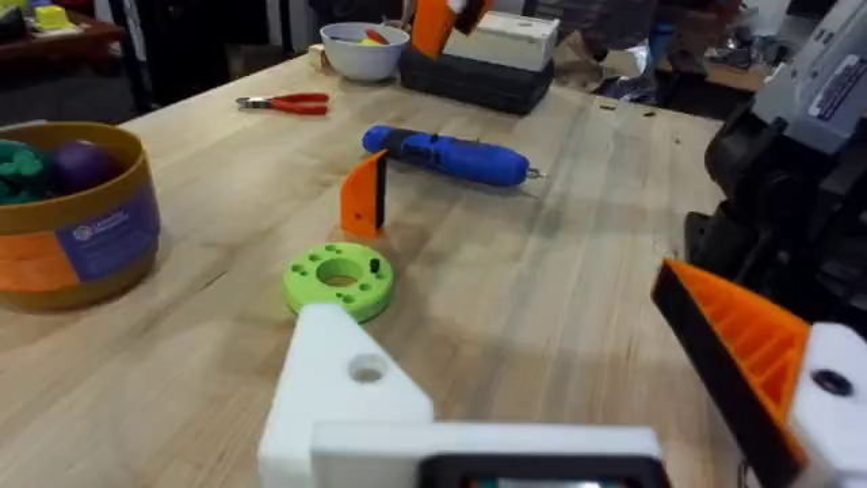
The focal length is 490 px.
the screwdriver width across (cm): 4
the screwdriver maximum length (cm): 23
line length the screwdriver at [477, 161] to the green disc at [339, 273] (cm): 23
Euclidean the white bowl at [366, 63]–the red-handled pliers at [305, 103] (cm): 14
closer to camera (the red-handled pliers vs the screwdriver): screwdriver
